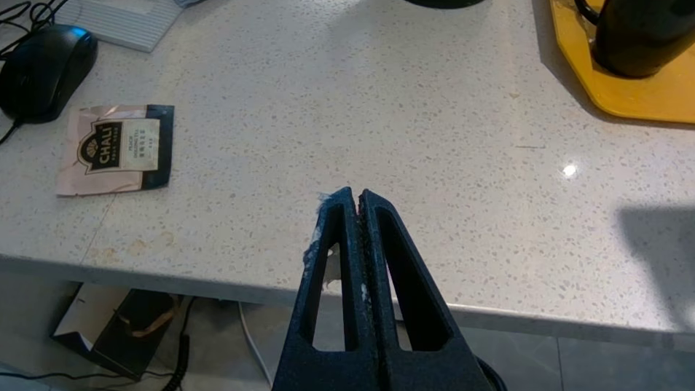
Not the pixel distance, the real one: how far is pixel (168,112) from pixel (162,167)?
60 mm.
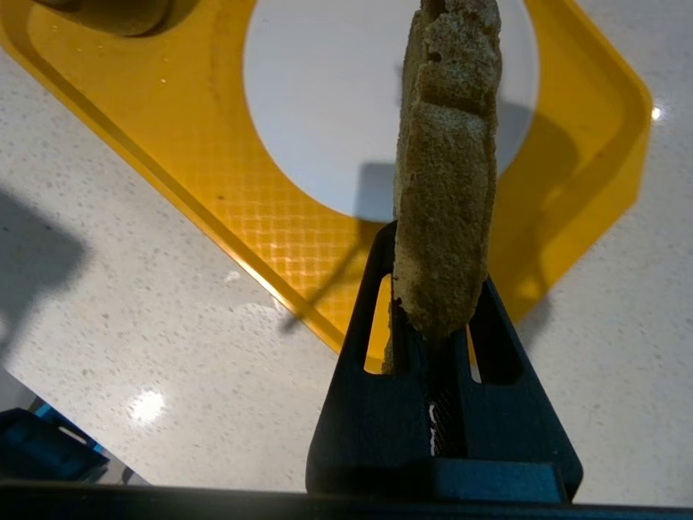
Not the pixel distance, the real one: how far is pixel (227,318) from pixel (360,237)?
118 mm.
